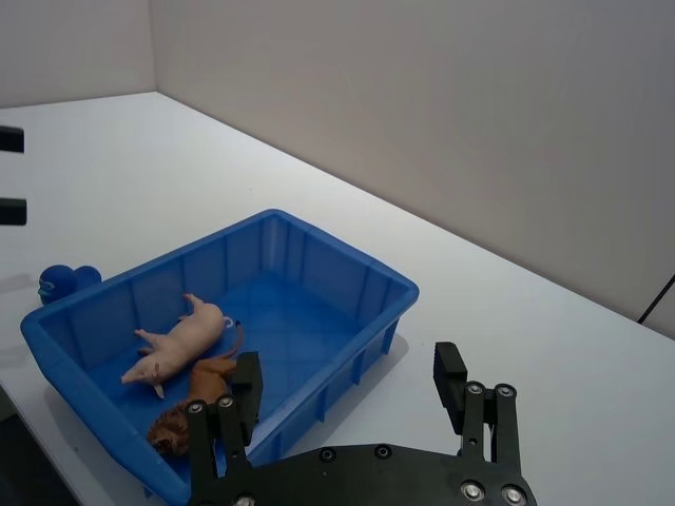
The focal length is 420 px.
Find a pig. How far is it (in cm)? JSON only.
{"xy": [197, 331], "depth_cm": 34.1}
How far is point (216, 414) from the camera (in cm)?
14.5
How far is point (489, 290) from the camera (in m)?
0.488
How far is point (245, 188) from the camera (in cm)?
61.4
